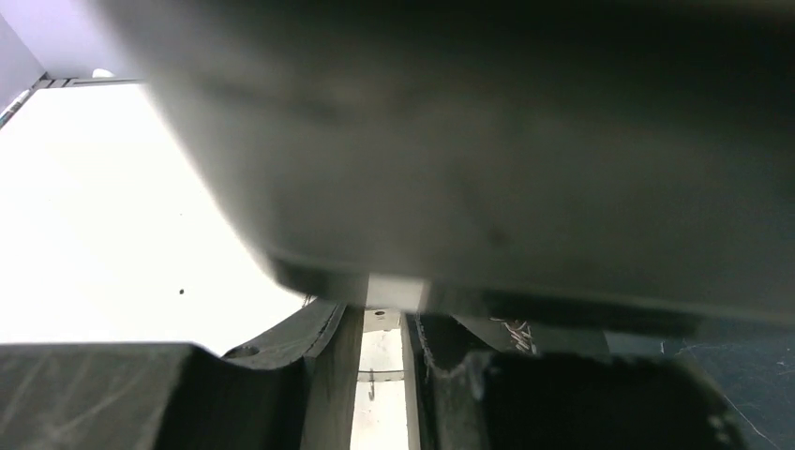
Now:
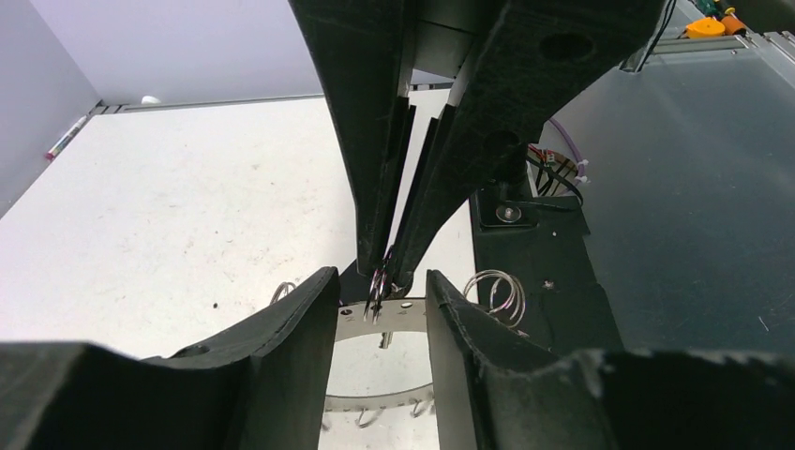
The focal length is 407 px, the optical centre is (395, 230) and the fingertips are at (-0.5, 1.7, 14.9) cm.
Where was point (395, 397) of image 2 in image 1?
[377, 374]
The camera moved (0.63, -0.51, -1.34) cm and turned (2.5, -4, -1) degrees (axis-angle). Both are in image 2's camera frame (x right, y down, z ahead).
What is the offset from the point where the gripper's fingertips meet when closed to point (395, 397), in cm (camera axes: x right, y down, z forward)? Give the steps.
Match in image 1: (377, 374)
Lens distortion: small
Corrected for the turn = (377, 374) rotated by (-2.5, 4, 1) degrees = (403, 394)
Parallax in x = 403 − 395 = 8 px, too small to triangulate
Estimated depth ≈ 37.5 cm
Right of the camera = (x − centre x) × depth ÷ focal length = (395 − 395) × 37.5 ÷ 407 = 0.0 cm
Down from the camera = (y − centre y) × depth ÷ focal length = (397 − 230) × 37.5 ÷ 407 = 15.4 cm
Offset = (right, down, depth) − fingertips = (0.0, 15.4, 37.5) − (-0.5, 1.7, 14.9) = (0.5, 13.7, 22.6) cm
Between the fingers? no
